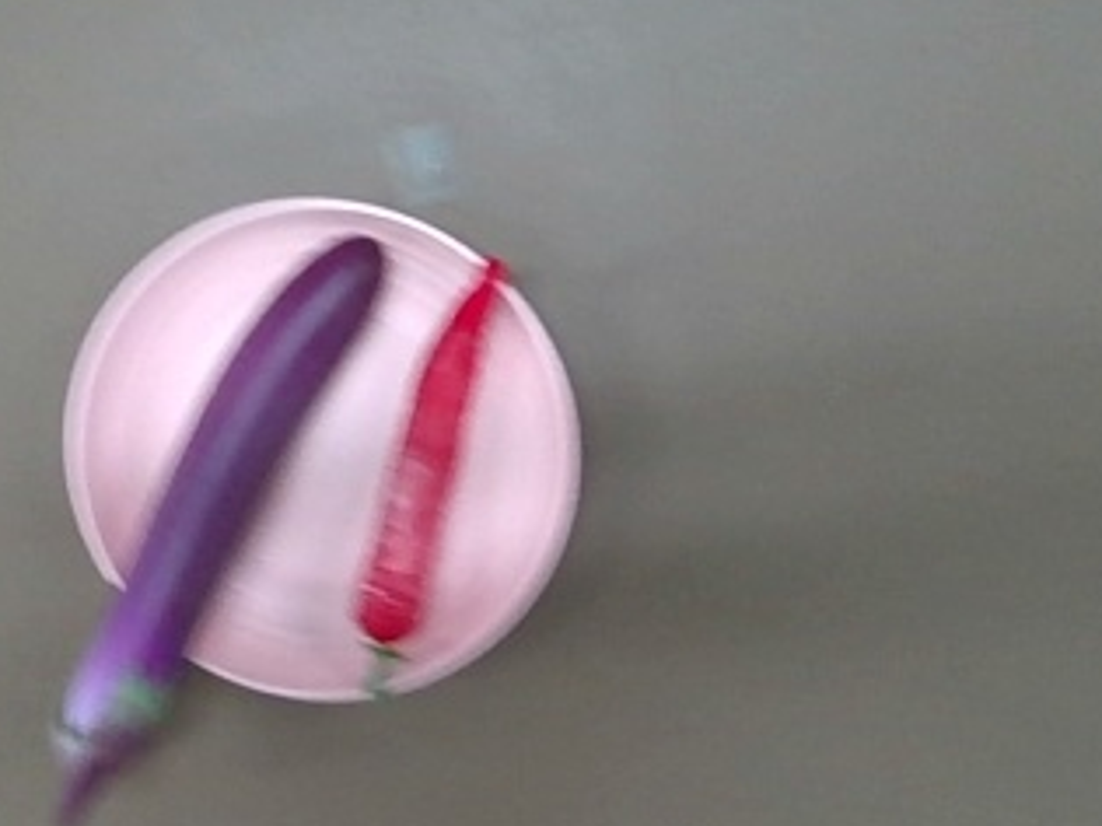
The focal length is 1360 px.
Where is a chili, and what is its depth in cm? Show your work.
Pixel: (432, 470)
Edges: (382, 647), (468, 283)
Span in pixels = √((468 - 382)² + (647 - 283)²) = 374 px
True span ≈ 14.4 cm
Depth = focal length · true span / span in pixels = 1360 · 14.4 / 374 = 52.4 cm
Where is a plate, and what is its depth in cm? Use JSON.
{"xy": [540, 453], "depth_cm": 52.4}
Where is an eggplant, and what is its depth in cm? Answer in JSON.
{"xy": [239, 467], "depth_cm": 50.9}
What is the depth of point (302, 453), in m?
0.55
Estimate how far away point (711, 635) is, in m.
0.54
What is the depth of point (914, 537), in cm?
53.2
